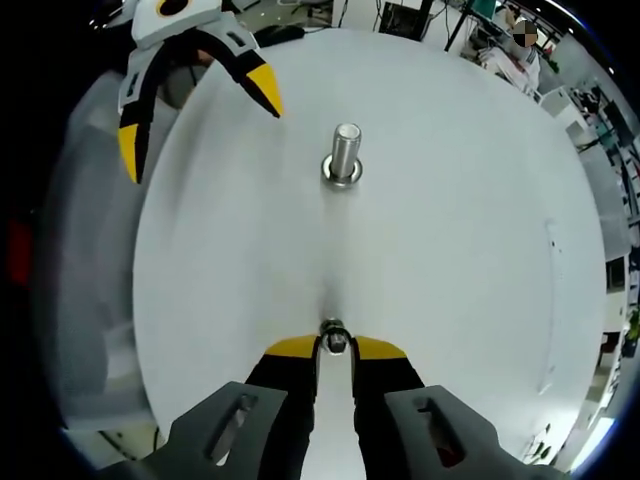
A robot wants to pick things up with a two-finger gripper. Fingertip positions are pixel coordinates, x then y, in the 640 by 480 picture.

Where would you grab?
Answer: [[318, 153], [368, 161]]

